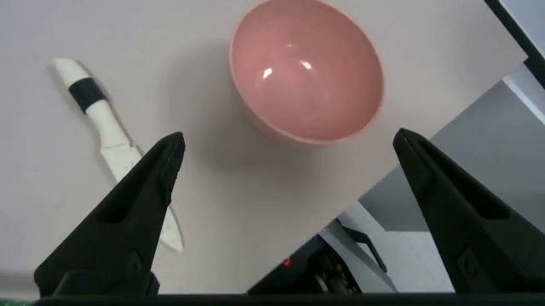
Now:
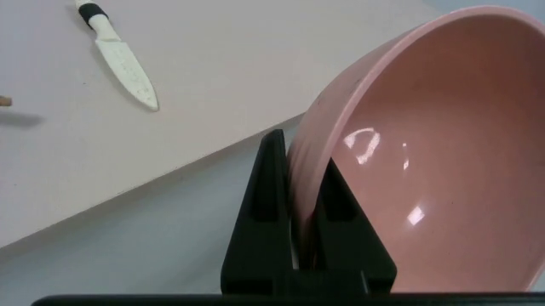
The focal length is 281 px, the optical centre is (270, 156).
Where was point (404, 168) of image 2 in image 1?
out of view
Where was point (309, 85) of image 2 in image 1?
[338, 183]
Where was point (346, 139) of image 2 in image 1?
out of view
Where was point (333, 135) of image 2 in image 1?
moved
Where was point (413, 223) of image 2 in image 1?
out of view
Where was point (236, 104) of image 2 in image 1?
[263, 226]
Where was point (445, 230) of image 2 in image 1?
out of view
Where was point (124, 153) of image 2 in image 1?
out of view
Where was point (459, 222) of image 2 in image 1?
out of view
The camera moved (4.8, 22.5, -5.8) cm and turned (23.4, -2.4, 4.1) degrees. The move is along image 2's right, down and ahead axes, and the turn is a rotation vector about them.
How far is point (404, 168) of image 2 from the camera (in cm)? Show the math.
Match in image 1: out of view, so can't triangulate
Depth ≈ 15.4 cm
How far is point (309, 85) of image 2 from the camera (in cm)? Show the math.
Match in image 1: (338, 183)
Lens distortion: small
Corrected for the turn = (338, 183) rotated by (-23.4, 2.4, -4.1) degrees = (367, 306)
Disparity in y = 306 - 85 = 221 px
Pixels from centre = 306 - 156 = 150 px
Depth = (focal length × move down - pixels from centre × move ahead) / disparity = (281 × 22.5 - 150 × (-5.8)) / 221 = (6322.5 - (-870)) / 221 = 7192.5 / 221 = 32.5 cm
